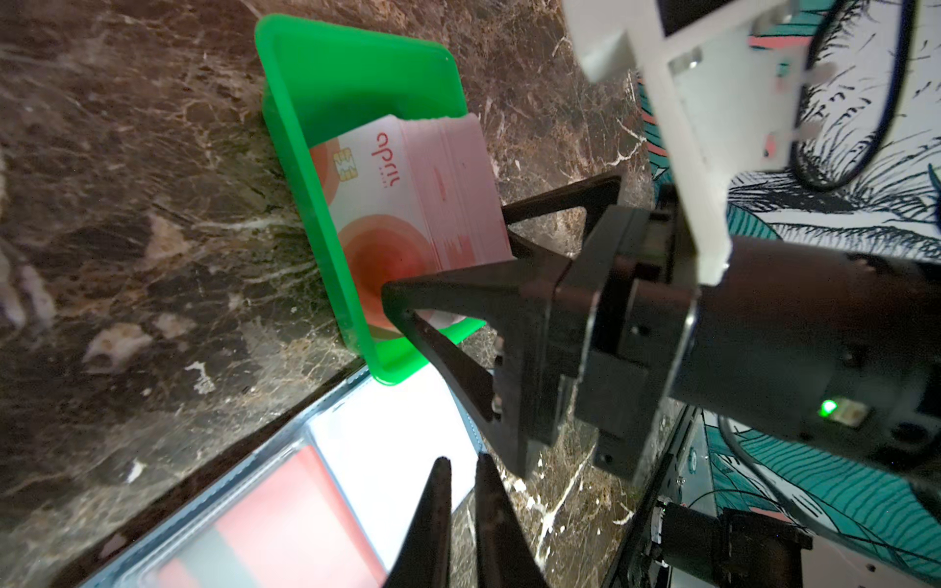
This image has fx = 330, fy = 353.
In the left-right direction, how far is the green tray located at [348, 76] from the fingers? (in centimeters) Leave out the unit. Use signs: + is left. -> +4.9
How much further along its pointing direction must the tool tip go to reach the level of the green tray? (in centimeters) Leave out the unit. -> 10.4
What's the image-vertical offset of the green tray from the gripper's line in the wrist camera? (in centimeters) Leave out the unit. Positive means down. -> -9.9
